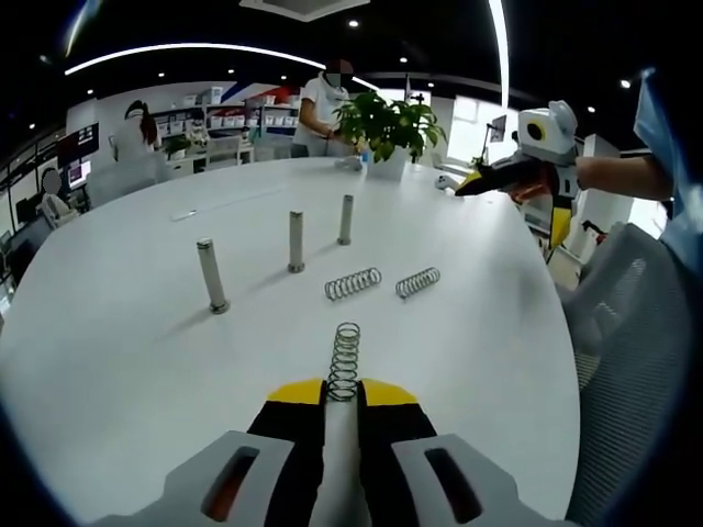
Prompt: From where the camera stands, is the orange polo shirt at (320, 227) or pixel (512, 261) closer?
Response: No orange polo shirt in view, so I can't say.

Prompt: Can you see the spring? (yes/no)
Response: yes

